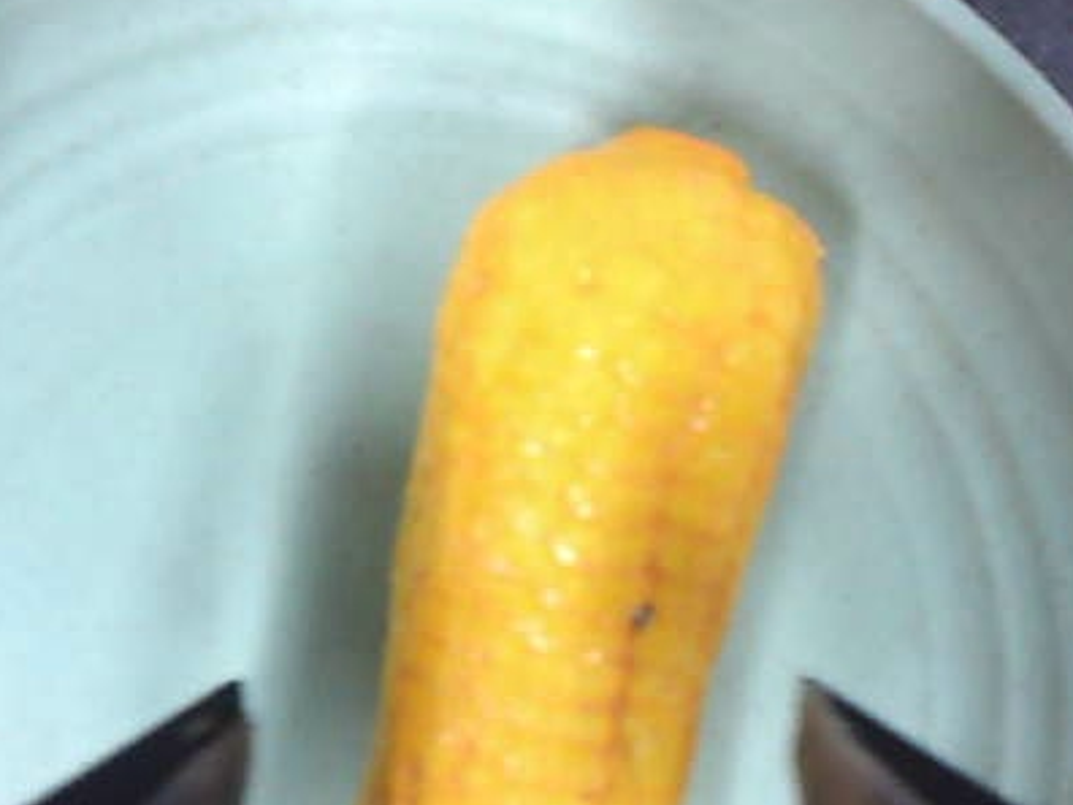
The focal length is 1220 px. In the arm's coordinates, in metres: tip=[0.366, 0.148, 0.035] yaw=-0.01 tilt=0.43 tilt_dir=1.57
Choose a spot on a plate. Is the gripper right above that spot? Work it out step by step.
Plate: pixel (60, 196)
Going straight down, the gripper lands at: (524, 712)
Offset right in the image ≈ -0.057 m
Offset up in the image ≈ 0.060 m
Image right, in the arm's axes = (cos(yaw), sin(yaw)) = (cos(-0.01), sin(-0.01)) = (1.000, -0.010)
Image up, in the arm's axes = (-sin(yaw), cos(yaw)) = (0.010, 1.000)
Move = offset right × image right + offset up × image up = -0.057 × (1.000, -0.010) + 0.060 × (0.010, 1.000) = (-0.056, 0.061) m
Goal = tip + move = (0.366, 0.148) + (-0.056, 0.061) = (0.310, 0.209) m
Length of the move = √((-0.056)² + 0.061²) = 0.083 m
Lined up (within 0.02 m)? 0.083 ≥ 0.02, so no
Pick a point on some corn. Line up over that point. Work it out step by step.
Corn: pixel (627, 323)
Going straight down, the gripper lands at: (524, 712)
Offset right in the image ≈ 0.010 m
Offset up in the image ≈ 0.039 m
Image right, in the arm's axes = (cos(yaw), sin(yaw)) = (cos(-0.01), sin(-0.01)) = (1.000, -0.010)
Image up, in the arm's axes = (-sin(yaw), cos(yaw)) = (0.010, 1.000)
Move = offset right × image right + offset up × image up = 0.010 × (1.000, -0.010) + 0.039 × (0.010, 1.000) = (0.010, 0.039) m
Goal = tip + move = (0.366, 0.148) + (0.010, 0.039) = (0.376, 0.187) m
Length of the move = √(0.010² + 0.039²) = 0.040 m
Lined up already (within 0.02 m)? 0.040 ≥ 0.02, so no
